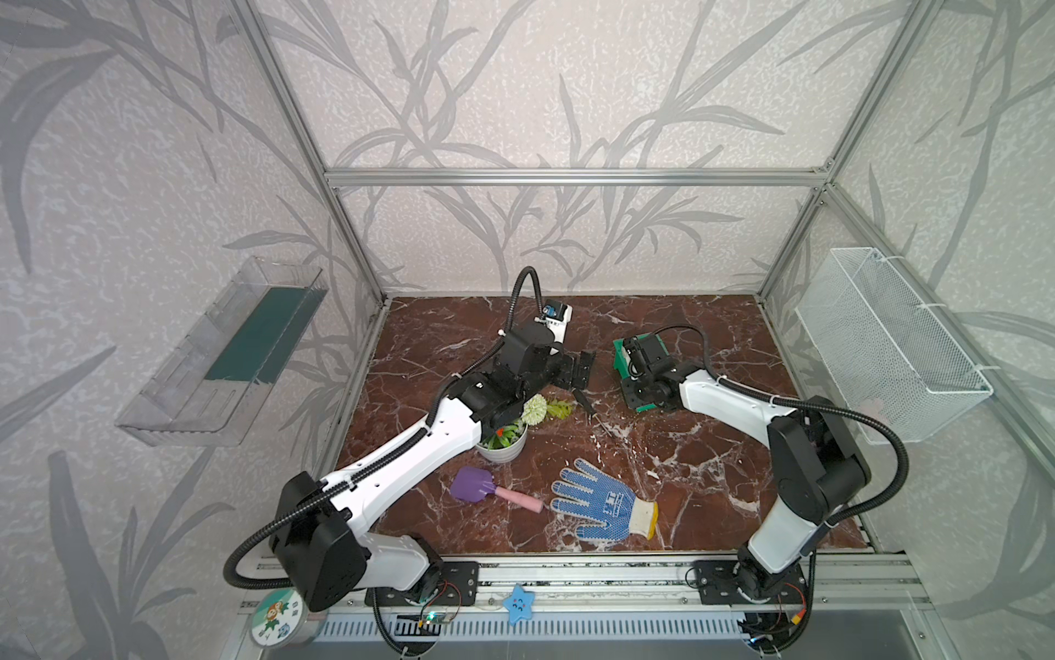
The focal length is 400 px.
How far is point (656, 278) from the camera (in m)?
1.245
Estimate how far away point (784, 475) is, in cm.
49.7
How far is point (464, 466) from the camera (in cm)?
89.8
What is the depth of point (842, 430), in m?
0.498
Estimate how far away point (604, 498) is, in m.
0.848
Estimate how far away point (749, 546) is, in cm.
65.4
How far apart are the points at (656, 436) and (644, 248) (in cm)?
53.2
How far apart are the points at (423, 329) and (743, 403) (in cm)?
87.8
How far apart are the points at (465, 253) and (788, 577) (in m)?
1.055
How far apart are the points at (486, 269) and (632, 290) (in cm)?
46.2
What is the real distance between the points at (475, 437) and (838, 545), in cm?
77.5
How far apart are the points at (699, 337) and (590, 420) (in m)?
0.410
